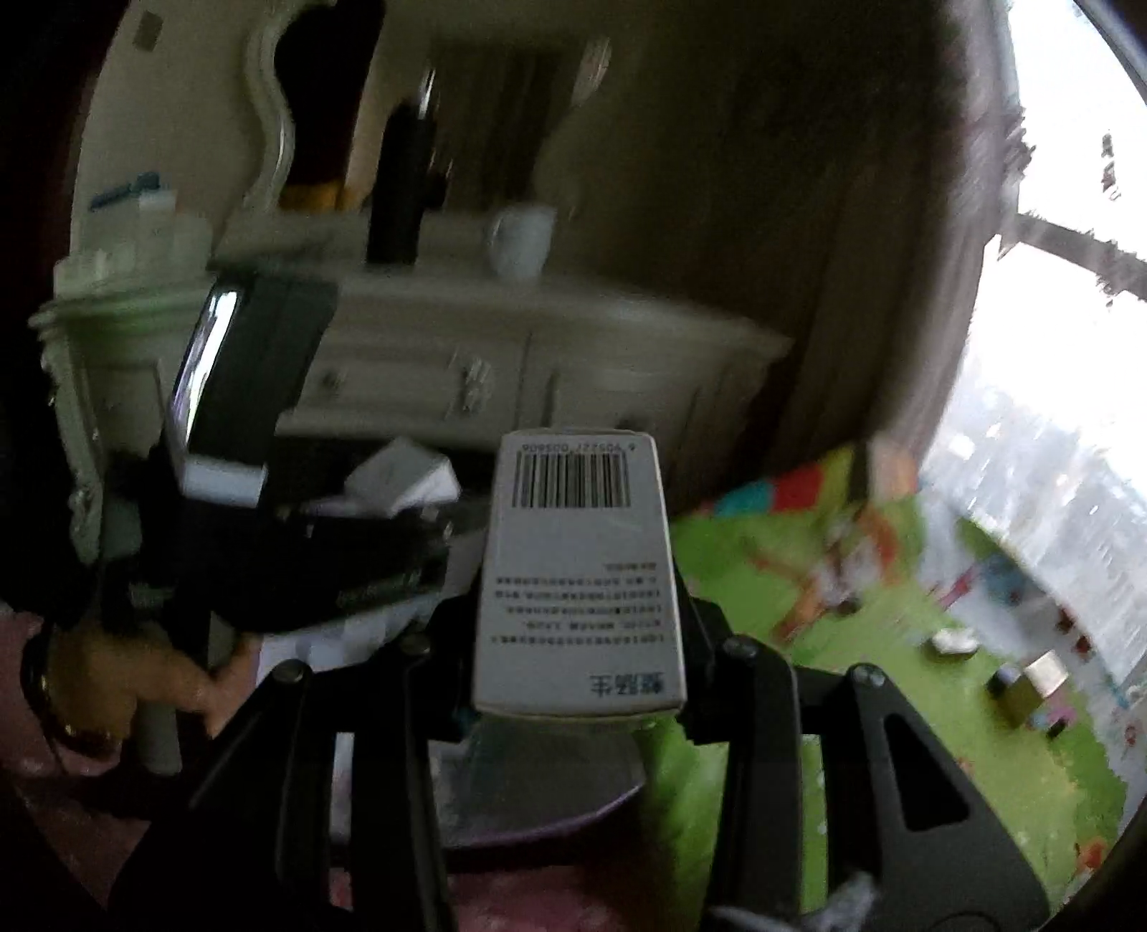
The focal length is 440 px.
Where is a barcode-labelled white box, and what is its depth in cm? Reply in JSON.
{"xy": [579, 622], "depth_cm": 7.9}
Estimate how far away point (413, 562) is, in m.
0.131
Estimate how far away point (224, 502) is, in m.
0.086
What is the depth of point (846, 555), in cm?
41.9
